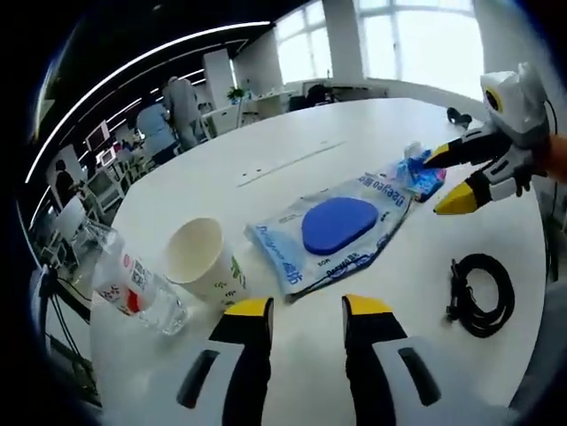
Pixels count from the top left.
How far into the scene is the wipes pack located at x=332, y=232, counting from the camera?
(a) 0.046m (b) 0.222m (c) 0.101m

b

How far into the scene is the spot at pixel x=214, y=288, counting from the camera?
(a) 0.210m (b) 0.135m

b

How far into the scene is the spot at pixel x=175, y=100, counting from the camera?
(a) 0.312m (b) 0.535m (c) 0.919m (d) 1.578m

d

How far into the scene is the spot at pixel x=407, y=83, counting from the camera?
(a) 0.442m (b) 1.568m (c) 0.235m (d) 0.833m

b

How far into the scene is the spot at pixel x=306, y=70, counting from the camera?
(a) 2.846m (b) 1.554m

a

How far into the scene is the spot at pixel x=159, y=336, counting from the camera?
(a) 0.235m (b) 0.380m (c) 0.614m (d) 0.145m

d

